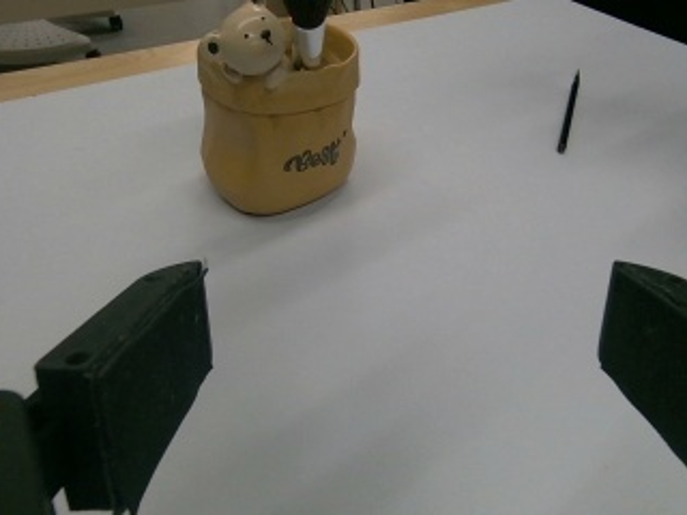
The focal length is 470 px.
distance from the spot at pixel (213,471) to the holder at (275,119) is roughly 0.147 meters
The distance from the camera to the spot at pixel (578,177) is 0.300 meters.
Measured from the camera, the holder at (275,119) is 0.214 meters away.
In camera coordinates, the spot at pixel (28,46) has a depth of 1.511 meters.
Of the spot at pixel (278,374) and the spot at pixel (520,232), the one farther from the camera is the spot at pixel (520,232).
Taking depth into account, the spot at pixel (327,146) and the spot at pixel (278,374) are 0.116 meters apart.
